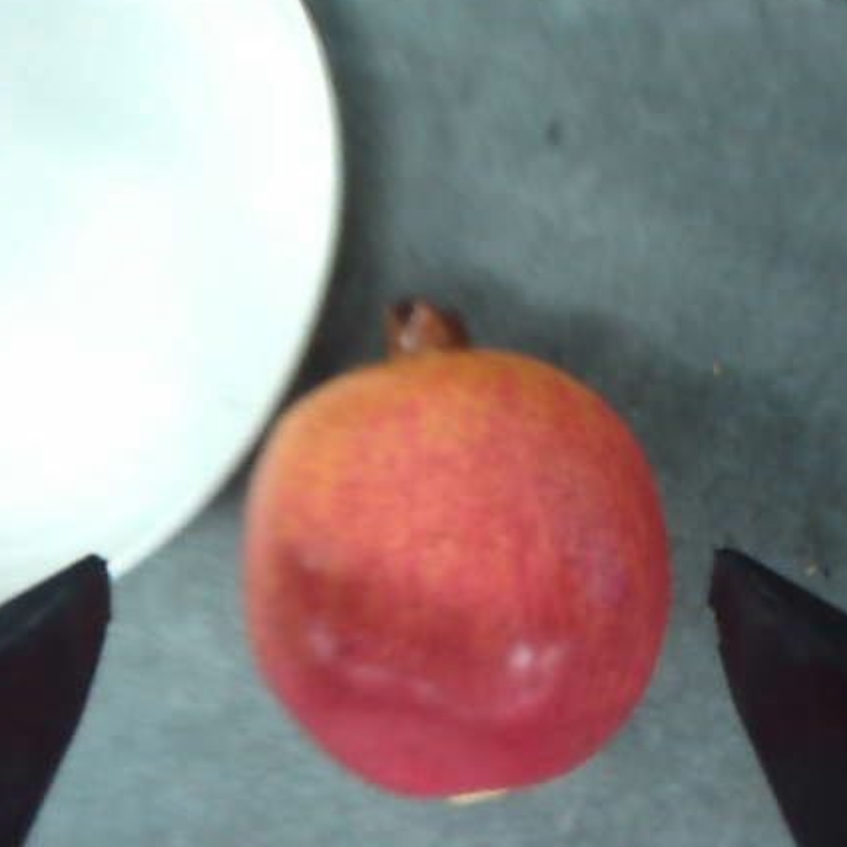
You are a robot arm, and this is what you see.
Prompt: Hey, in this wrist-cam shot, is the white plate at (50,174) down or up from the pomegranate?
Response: up

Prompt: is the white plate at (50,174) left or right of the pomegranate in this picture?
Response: left

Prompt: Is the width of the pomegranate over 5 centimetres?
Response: yes

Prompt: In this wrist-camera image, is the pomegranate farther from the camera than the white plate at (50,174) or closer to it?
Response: closer

